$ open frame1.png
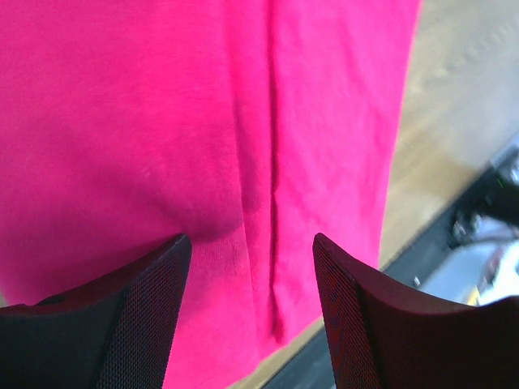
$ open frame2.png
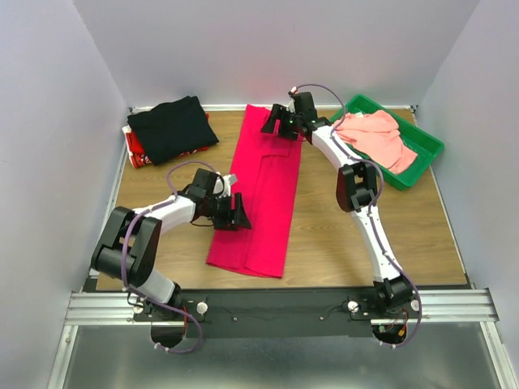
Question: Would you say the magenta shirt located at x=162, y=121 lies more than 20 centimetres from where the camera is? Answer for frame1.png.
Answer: no

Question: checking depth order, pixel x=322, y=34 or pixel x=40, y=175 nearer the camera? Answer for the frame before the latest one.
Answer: pixel x=40, y=175

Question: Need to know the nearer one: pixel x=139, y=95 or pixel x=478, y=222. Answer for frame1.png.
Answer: pixel x=139, y=95

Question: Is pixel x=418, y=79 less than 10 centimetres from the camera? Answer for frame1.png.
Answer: no

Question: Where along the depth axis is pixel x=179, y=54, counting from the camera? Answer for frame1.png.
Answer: about 11.6 centimetres

